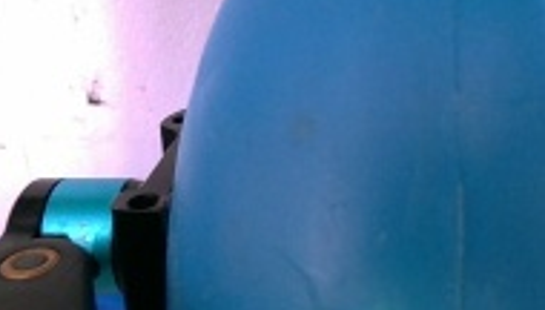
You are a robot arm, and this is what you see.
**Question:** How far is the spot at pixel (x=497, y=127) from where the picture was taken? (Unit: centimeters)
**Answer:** 6.5

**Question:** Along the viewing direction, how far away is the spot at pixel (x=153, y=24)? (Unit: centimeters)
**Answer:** 28.8

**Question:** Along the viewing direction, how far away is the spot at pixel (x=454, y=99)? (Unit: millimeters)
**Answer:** 65

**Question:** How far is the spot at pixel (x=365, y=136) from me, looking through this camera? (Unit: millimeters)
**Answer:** 66

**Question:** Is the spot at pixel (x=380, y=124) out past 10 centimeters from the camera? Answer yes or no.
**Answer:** no

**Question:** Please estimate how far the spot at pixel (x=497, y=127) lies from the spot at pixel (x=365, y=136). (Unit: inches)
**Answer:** 0.6

